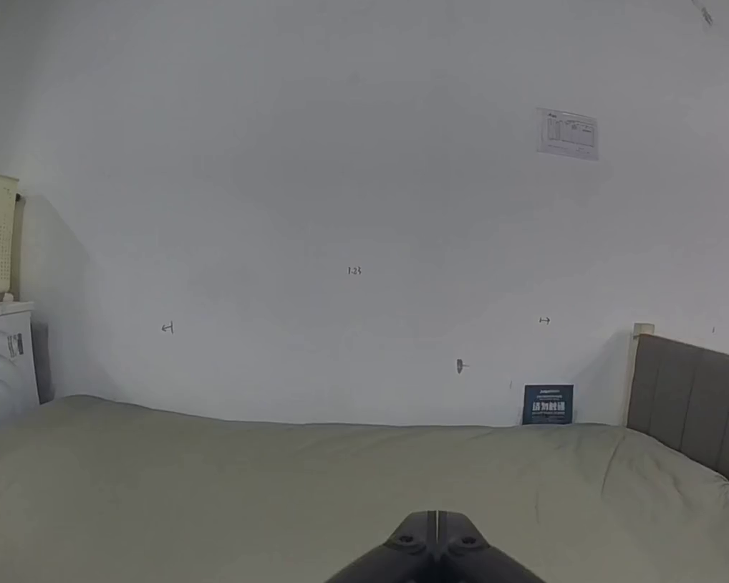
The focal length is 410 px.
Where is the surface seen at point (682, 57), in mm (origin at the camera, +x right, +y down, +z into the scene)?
(1208, -1014, 1129)

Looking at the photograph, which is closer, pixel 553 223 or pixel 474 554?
pixel 474 554

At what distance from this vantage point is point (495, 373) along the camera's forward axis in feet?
4.01

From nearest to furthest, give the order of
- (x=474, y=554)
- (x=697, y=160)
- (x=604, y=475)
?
1. (x=474, y=554)
2. (x=604, y=475)
3. (x=697, y=160)

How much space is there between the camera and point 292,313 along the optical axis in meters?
1.27

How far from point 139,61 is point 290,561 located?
5.545 feet

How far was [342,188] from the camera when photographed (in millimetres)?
1247

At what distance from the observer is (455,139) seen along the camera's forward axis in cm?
121.6

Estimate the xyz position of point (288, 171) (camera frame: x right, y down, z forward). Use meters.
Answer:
(-0.248, -0.379, 1.259)

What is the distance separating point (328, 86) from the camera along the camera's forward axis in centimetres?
124.2

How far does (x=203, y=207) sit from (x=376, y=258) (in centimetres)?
60.1

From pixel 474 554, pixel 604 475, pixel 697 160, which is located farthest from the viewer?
pixel 697 160

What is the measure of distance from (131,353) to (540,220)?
4.803ft

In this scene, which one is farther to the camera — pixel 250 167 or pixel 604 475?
pixel 250 167

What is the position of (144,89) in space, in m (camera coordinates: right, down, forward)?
(-0.844, -0.755, 1.293)

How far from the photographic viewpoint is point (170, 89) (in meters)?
1.28

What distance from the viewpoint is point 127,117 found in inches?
51.23

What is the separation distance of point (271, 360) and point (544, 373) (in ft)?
2.91

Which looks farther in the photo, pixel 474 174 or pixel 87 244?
pixel 87 244

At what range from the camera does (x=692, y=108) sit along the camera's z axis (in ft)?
3.72

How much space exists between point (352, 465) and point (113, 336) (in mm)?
1023

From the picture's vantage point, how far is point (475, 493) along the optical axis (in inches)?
29.06

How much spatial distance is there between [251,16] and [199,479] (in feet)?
4.80
